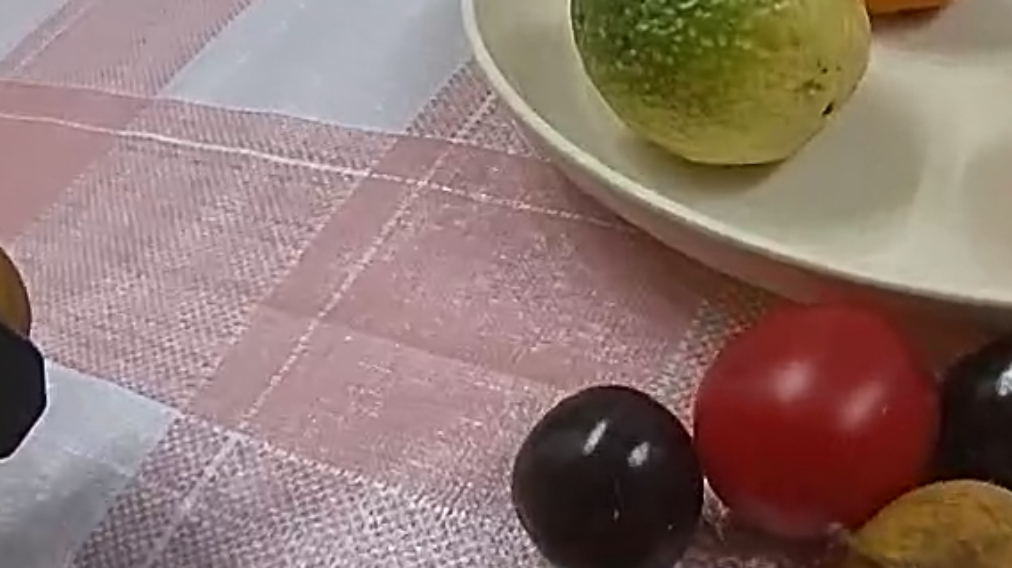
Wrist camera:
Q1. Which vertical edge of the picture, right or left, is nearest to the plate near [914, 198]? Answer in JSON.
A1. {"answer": "right"}

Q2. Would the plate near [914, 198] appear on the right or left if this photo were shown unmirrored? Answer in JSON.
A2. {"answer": "right"}

